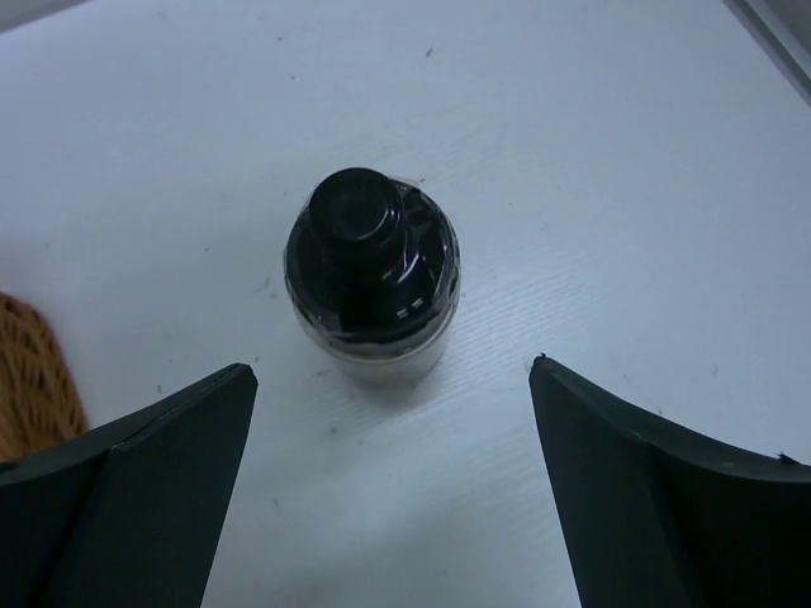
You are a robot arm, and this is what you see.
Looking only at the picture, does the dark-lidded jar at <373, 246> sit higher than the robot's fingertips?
yes
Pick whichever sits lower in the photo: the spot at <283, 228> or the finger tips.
the finger tips
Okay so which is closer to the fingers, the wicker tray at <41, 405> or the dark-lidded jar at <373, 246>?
dark-lidded jar
